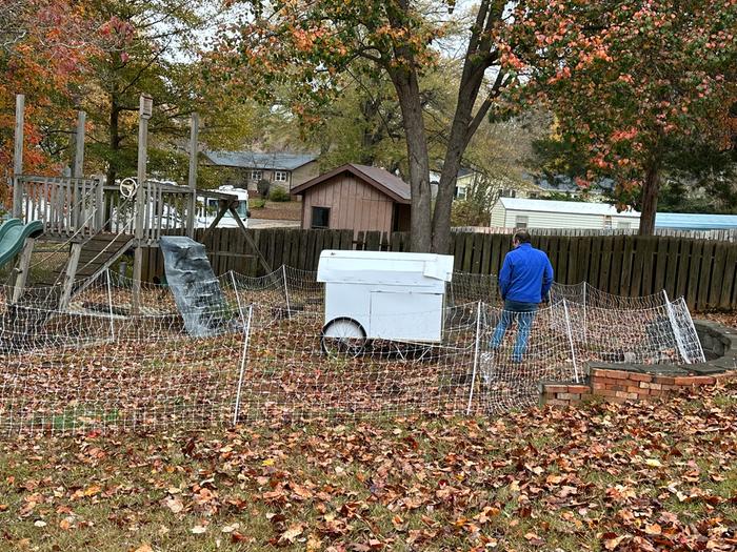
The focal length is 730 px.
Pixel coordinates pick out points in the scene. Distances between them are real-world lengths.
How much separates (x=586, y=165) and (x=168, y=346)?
776 cm

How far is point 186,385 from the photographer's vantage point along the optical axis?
8000mm

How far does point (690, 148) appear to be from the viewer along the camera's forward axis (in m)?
16.1

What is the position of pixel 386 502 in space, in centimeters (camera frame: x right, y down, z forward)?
(12, 145, 464)

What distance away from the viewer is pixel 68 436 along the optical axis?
638 cm

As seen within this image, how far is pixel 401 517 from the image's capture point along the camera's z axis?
172 inches

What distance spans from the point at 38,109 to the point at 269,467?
39.9 feet

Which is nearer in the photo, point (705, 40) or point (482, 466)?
point (482, 466)

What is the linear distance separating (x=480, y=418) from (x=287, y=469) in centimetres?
199

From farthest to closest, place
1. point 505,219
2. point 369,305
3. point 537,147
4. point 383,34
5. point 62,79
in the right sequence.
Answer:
point 505,219 > point 537,147 > point 62,79 > point 383,34 > point 369,305

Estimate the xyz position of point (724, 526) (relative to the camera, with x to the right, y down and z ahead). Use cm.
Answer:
(194, 136, 395)

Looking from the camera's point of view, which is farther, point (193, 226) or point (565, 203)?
point (565, 203)

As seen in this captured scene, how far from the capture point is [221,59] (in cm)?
1220

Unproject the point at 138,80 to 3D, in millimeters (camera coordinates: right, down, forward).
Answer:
(-5736, -4883, 18094)

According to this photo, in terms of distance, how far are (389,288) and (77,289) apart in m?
5.53

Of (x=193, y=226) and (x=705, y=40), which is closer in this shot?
(x=705, y=40)

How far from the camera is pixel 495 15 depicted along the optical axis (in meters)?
12.4

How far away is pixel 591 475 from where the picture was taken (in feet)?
15.9

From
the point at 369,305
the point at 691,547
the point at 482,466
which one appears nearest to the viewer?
the point at 691,547

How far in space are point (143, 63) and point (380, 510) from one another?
15889 mm

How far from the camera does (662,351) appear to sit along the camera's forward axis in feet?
30.2

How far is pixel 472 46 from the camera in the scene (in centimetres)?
1314

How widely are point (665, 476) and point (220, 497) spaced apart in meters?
2.92
